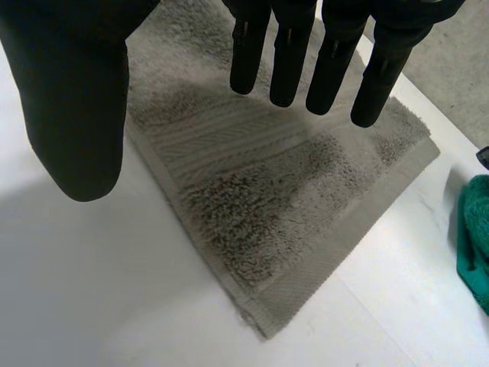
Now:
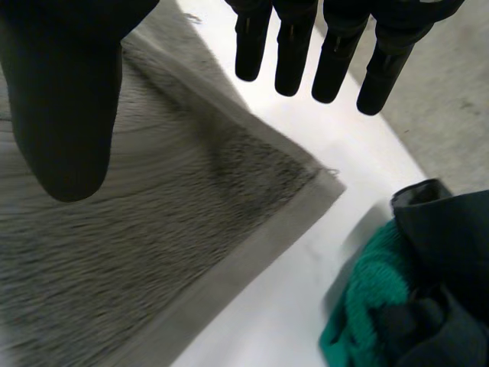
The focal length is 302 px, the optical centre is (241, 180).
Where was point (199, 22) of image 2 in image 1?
hidden
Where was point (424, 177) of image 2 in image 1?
[474, 146]
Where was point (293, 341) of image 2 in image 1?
[441, 270]
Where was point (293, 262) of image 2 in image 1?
[417, 212]
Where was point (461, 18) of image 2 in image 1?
out of view
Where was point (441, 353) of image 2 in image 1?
out of view
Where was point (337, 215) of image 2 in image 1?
[430, 177]
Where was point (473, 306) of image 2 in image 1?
out of view
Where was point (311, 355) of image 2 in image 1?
[456, 281]
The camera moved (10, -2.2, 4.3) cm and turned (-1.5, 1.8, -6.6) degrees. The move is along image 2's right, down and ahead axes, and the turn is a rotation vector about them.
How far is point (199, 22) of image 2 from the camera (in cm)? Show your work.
In image 1: hidden, so can't triangulate
Depth by eye ≈ 29.5 cm
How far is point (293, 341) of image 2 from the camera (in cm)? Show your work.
In image 1: (441, 270)
Lens distortion: small
With the camera's turn undone = (441, 270) rotated by (1.5, -1.8, 6.6) degrees = (415, 281)
Disparity in x = 415 - 293 = 122 px
Pixels from centre = 415 - 241 = 174 px
Depth = (focal length × move right - pixels from centre × move ahead) / disparity = (302 × 10 - 174 × 4.3) / 122 = (3020 - 748.2) / 122 = 2271.8 / 122 = 18.6 cm
